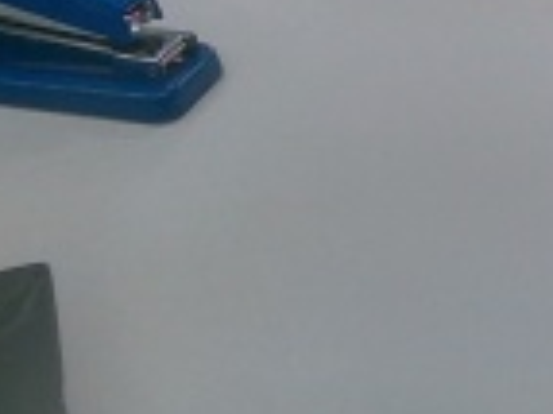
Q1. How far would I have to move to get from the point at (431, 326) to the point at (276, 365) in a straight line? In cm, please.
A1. ~4.1 cm

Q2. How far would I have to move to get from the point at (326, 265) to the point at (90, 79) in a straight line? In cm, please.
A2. ~13.1 cm

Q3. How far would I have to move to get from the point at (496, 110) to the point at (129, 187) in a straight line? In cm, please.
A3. ~13.3 cm

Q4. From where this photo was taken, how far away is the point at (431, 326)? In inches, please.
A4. ~8.4 in

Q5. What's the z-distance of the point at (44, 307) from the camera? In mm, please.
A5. ~91 mm

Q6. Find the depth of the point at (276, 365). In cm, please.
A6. ~20.7 cm

